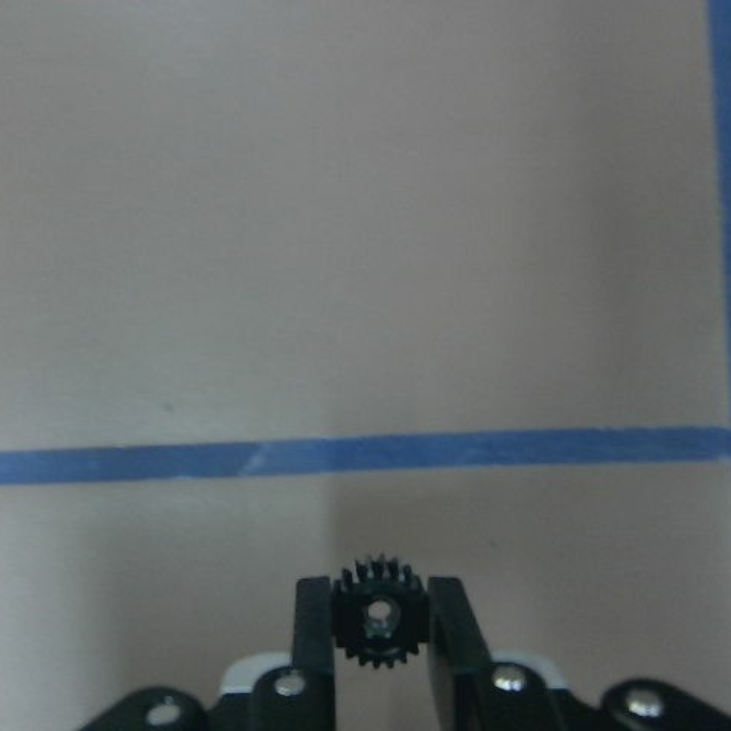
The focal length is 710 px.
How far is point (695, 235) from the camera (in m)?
0.20
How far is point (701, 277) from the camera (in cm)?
19.8
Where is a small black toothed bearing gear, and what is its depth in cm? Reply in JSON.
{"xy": [378, 600], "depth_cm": 14.5}
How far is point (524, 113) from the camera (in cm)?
20.0
